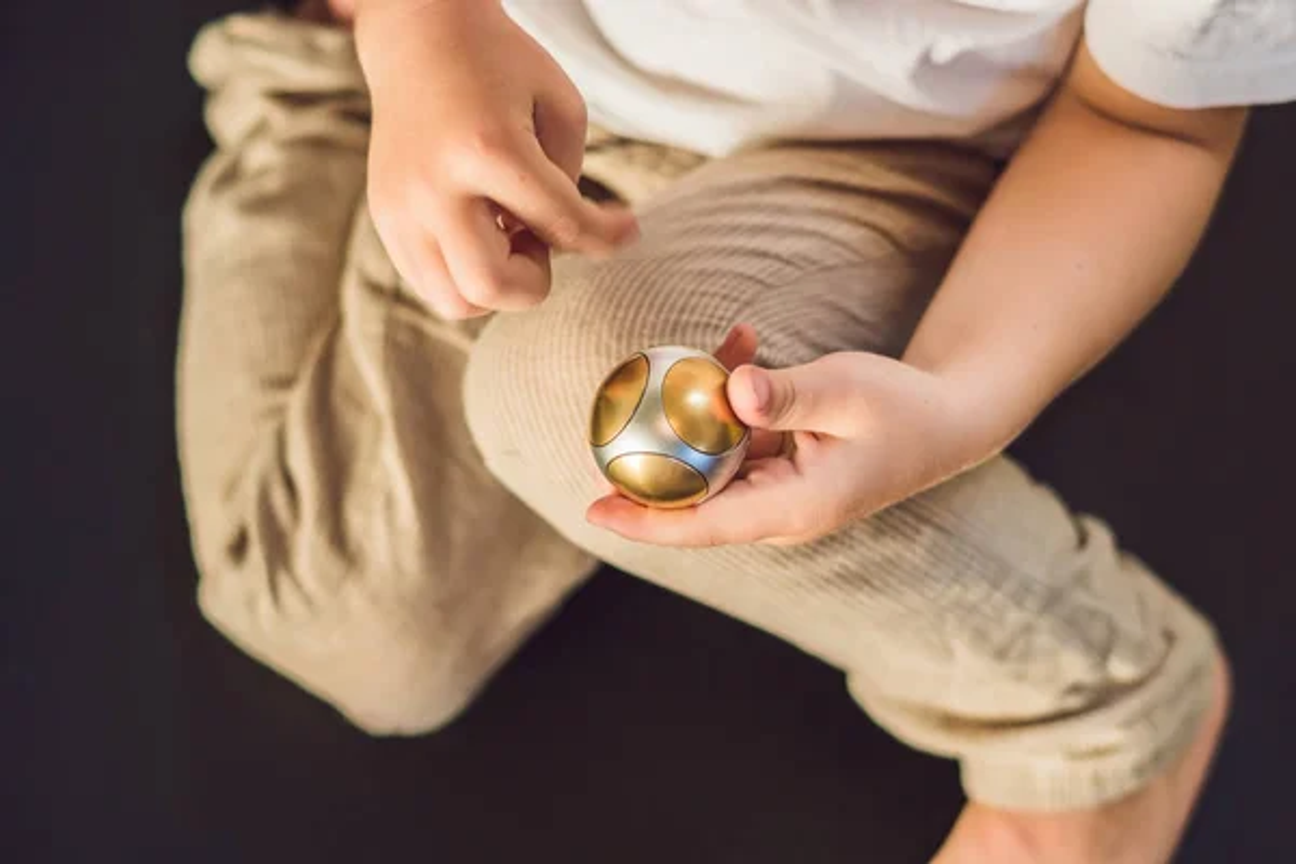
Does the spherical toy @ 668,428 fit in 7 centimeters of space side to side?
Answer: yes
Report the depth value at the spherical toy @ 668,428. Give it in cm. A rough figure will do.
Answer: 56 centimeters
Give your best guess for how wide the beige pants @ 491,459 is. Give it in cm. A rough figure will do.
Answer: 24 centimeters
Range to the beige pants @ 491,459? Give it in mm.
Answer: 702 millimeters
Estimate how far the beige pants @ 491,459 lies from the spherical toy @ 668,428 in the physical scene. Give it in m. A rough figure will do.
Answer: 0.15 meters
